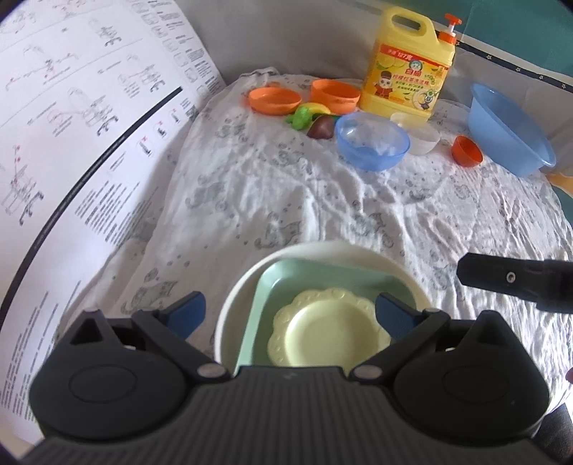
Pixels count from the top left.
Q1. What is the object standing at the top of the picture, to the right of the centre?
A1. It is a yellow plastic bottle with a handle, a printed label and a red and white top.

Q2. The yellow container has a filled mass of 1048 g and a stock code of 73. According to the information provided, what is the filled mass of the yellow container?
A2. 1048 g

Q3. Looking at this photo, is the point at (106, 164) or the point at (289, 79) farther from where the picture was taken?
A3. The point at (289, 79) is deeper.

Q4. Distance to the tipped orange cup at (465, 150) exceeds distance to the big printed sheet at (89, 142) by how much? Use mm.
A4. The tipped orange cup at (465, 150) sits 162 mm further back.

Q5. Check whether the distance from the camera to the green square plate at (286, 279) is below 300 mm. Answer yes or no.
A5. yes

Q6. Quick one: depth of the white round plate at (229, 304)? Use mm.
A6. Around 199 mm.

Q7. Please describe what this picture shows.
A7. The picture shows stacked plates on a white patterned cloth in front of a black gripper, with several colourful cups and bowls, toy-like items and a yellow bottle farther back.

